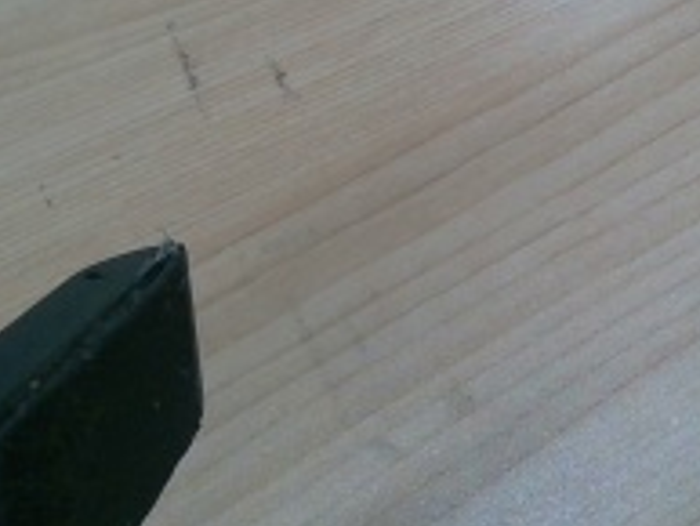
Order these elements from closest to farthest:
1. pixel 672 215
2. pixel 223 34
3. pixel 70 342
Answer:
pixel 70 342 < pixel 672 215 < pixel 223 34

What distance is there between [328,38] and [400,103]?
3.3cm

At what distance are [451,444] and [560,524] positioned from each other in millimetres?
25

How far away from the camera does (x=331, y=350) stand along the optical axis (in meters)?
0.166

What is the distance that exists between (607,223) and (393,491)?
72 millimetres

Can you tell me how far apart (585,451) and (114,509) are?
90 millimetres

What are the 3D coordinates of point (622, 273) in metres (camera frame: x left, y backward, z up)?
(-0.057, -0.158, -0.002)

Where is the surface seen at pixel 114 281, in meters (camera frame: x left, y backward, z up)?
(0.025, -0.089, -0.002)

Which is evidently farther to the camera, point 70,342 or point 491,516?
point 491,516

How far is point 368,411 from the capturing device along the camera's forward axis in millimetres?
157

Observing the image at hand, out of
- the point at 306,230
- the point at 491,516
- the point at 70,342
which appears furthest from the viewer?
the point at 306,230

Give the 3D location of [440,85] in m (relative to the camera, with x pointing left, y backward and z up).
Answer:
(-0.023, -0.196, 0.045)

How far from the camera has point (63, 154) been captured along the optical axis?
0.212m

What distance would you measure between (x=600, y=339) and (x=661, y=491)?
0.103 feet

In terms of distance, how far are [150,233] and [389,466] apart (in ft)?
0.268

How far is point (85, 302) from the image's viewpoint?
0.085m

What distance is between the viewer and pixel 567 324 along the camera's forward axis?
0.511 feet

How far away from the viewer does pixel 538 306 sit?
0.159m

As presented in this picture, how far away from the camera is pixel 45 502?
0.237 ft

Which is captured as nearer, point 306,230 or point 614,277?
point 614,277

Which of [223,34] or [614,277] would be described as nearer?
[614,277]

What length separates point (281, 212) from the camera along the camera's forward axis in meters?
0.187

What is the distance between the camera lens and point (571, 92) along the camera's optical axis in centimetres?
18.5
